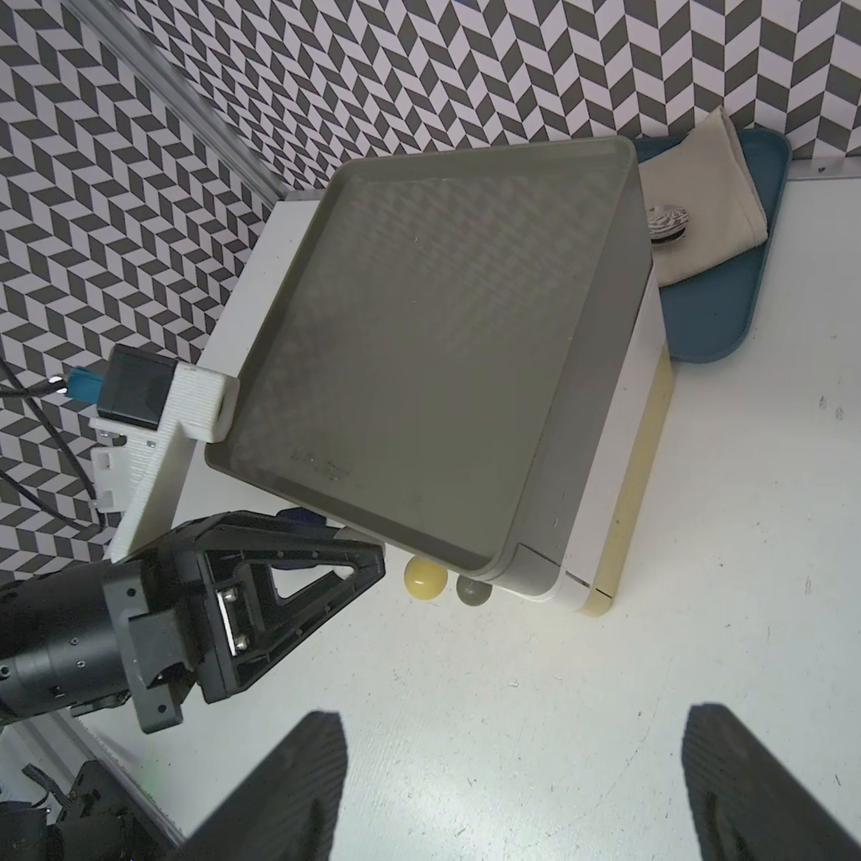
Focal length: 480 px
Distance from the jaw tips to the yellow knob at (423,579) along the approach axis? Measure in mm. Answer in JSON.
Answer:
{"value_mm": 181}
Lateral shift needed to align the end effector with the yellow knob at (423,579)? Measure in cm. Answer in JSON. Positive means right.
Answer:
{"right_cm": -3.9}
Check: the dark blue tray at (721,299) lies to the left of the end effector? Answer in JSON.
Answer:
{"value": false}
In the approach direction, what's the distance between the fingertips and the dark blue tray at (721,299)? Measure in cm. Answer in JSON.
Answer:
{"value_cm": 35.4}
